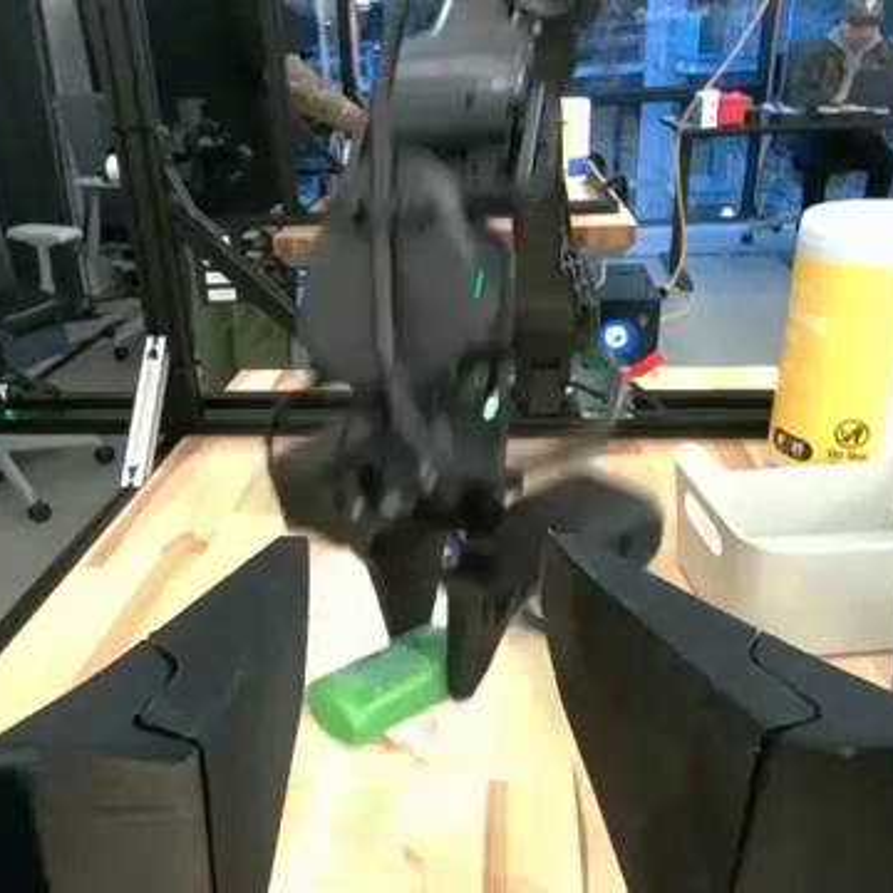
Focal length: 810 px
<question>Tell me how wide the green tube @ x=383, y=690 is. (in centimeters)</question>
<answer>~3.1 centimeters</answer>
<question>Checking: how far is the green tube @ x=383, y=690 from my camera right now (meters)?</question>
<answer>~0.353 meters</answer>
